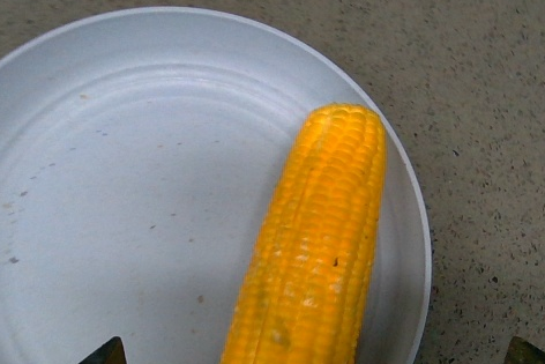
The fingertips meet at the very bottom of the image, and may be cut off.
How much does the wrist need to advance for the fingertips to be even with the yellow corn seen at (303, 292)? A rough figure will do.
6 centimetres
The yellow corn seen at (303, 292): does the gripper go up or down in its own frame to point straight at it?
Down
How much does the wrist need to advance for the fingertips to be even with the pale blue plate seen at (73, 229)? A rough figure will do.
11 centimetres
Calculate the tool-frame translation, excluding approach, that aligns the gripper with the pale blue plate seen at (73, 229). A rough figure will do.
Left 10 centimetres / down 3 centimetres
